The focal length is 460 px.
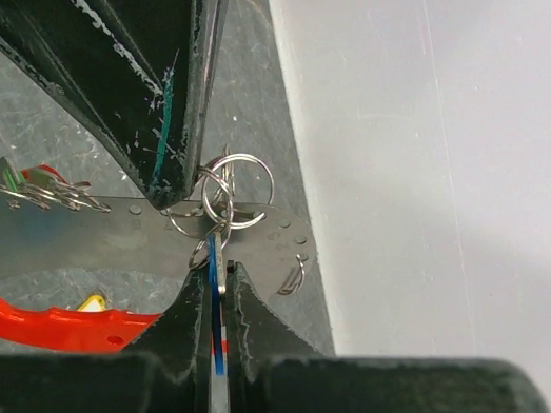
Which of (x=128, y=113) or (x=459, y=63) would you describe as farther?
(x=459, y=63)

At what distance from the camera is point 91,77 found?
0.385 feet

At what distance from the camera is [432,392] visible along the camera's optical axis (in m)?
0.03

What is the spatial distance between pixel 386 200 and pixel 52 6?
2.322ft

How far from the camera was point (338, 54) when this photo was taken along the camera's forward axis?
2.504 feet

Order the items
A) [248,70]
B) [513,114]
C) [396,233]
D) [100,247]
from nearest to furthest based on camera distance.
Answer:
[100,247] < [513,114] < [248,70] < [396,233]

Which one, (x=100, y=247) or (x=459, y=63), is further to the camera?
(x=459, y=63)

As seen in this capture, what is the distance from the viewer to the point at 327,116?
0.80 m

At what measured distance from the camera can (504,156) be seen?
0.67 metres

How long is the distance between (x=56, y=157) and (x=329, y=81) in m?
0.48

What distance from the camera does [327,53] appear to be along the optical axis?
0.77 m

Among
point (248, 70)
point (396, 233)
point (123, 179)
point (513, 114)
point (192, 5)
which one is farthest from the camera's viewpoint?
point (396, 233)

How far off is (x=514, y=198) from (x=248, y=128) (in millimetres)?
392

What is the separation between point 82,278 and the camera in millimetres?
460

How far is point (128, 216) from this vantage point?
0.524 ft

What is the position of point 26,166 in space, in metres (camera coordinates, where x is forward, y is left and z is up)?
(0.421, 0.243, 0.039)

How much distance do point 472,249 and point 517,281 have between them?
0.07 meters

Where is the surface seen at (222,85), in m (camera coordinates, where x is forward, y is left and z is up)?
(0.666, 0.078, 0.176)

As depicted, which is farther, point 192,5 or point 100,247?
point 100,247

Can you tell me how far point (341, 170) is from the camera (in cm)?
80.5

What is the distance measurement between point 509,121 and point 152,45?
64.7 cm

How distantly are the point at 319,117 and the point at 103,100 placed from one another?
70.6 cm

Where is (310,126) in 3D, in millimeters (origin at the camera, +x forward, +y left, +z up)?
(817, -59, 139)
